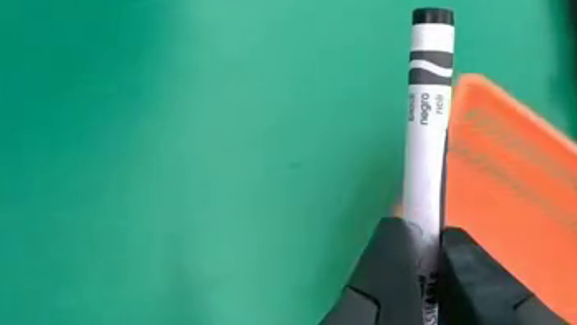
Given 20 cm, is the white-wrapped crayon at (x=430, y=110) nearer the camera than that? yes
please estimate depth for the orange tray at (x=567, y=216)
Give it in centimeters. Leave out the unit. 29.0
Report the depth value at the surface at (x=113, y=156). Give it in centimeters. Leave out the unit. 25.1
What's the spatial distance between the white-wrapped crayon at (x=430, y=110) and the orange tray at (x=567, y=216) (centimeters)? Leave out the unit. 23.1
